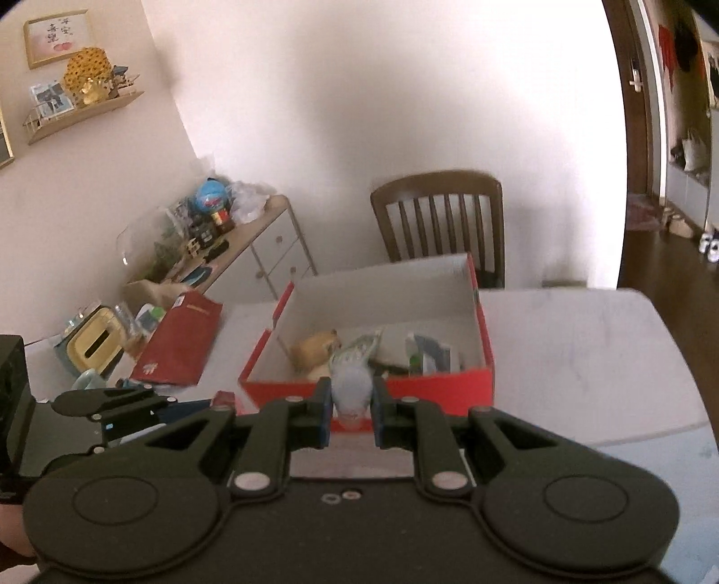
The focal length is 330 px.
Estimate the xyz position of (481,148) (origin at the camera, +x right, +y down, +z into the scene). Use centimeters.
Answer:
(41.4, -50.9, 93.4)

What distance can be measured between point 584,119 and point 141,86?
5.157 ft

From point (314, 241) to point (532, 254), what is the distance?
86.0cm

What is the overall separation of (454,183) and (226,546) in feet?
3.649

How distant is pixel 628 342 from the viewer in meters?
0.345

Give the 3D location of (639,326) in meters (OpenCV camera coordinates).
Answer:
(0.419, 0.029, 0.354)

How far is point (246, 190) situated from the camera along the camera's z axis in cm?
119.1

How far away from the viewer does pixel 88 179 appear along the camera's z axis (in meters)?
0.746

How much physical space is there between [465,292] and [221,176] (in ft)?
3.850

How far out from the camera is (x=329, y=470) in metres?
0.358

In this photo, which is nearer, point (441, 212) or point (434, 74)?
point (434, 74)

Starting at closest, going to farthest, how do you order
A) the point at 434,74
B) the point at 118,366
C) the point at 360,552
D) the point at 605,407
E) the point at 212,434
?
the point at 360,552, the point at 212,434, the point at 605,407, the point at 118,366, the point at 434,74

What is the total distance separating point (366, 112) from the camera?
96.5 cm

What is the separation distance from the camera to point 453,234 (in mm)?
1130

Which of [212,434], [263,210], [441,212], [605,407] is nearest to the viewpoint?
[212,434]

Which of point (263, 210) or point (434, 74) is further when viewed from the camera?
point (263, 210)

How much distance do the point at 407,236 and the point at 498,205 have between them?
0.361 metres

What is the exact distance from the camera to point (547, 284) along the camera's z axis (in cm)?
115.9

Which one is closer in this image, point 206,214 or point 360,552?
point 360,552

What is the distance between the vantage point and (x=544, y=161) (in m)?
0.886

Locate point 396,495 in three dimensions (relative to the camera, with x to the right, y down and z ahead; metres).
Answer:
(0.008, 0.034, 0.054)

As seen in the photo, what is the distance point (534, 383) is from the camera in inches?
14.29

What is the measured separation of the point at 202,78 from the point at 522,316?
1.327 meters
